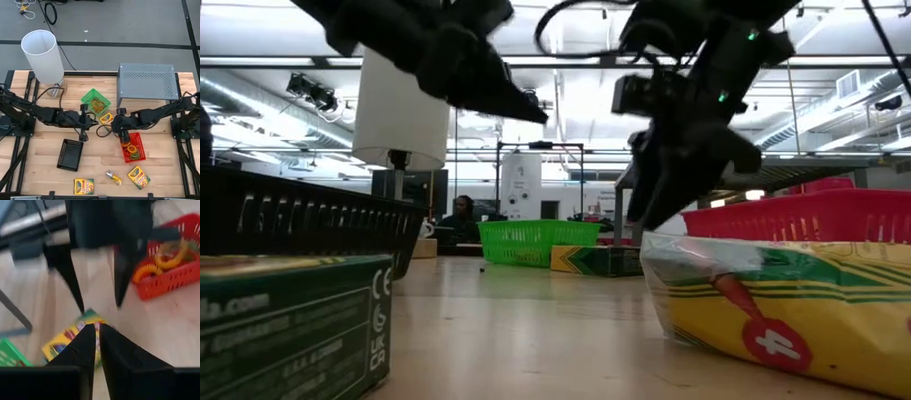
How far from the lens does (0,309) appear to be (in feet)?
1.219

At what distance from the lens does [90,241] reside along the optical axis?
0.136 metres

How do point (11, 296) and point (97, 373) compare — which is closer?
point (97, 373)

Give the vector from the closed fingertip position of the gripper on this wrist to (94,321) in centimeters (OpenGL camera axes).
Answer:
(-0.8, -1.2, -15.1)

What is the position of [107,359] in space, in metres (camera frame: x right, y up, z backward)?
(0.003, -0.028, -0.085)

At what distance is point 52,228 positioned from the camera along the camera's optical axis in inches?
20.33

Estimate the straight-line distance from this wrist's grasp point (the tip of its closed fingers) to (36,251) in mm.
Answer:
114

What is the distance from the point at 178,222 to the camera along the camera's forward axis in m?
0.327

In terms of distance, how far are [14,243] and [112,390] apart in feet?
1.833

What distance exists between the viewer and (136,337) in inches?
10.31

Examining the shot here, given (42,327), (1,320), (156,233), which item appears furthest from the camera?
(1,320)

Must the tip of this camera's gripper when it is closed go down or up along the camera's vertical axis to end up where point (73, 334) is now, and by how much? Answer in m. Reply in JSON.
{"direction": "down", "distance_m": 0.030}

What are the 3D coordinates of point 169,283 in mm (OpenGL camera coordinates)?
(101, 24, -275)

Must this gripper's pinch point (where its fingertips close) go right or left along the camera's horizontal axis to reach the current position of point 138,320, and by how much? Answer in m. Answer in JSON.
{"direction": "right", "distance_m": 0.058}

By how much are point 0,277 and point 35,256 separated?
0.341 m

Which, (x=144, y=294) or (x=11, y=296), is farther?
(x=11, y=296)

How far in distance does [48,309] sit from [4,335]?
3.76 inches

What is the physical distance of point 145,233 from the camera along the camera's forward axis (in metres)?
0.146

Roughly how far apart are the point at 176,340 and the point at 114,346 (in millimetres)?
199

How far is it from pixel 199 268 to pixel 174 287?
4.1 centimetres

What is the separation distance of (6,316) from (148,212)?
328 mm

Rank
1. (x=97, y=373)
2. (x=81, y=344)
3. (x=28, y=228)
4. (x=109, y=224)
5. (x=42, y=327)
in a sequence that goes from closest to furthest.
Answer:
(x=81, y=344) → (x=109, y=224) → (x=97, y=373) → (x=42, y=327) → (x=28, y=228)

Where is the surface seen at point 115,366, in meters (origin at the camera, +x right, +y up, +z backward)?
(0.006, -0.027, -0.074)

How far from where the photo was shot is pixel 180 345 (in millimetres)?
242

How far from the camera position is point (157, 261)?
0.986 ft

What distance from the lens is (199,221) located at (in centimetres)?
30.9

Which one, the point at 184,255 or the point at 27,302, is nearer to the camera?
the point at 184,255
